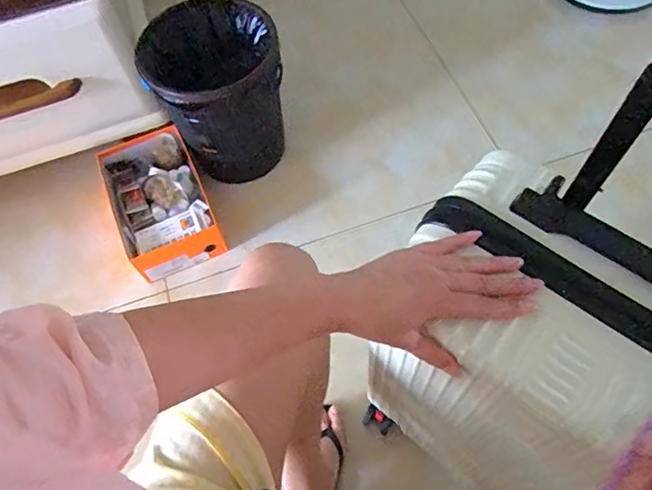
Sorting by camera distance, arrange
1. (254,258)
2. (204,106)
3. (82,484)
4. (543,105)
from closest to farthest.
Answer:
(82,484), (254,258), (204,106), (543,105)

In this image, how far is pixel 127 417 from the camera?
34.4 cm

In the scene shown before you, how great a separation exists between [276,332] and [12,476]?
201 millimetres

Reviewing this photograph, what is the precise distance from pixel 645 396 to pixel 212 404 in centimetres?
39.6

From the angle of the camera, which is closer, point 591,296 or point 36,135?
point 591,296

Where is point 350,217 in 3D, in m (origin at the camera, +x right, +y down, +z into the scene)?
(0.053, -0.059, 1.101)

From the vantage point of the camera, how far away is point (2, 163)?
1026mm

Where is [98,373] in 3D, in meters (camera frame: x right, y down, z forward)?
(-0.143, 0.081, 0.322)

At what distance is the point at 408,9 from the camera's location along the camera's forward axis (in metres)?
1.460

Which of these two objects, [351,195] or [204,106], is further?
[351,195]

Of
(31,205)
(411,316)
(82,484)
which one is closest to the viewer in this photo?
(82,484)

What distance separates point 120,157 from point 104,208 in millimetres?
115

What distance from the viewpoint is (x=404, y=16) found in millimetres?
1451

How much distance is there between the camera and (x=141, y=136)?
108.6 cm

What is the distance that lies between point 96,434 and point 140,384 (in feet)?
0.175

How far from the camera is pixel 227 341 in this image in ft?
1.302

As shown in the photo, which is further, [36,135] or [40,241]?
[40,241]

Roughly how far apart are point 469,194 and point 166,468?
15.98 inches

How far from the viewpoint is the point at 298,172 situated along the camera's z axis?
114.8 cm

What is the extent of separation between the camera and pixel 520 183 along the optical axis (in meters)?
0.489

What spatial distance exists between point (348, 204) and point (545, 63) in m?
0.633

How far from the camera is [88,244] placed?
1.092 meters

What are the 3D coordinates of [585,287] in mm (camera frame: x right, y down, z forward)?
(234, 39, 460)
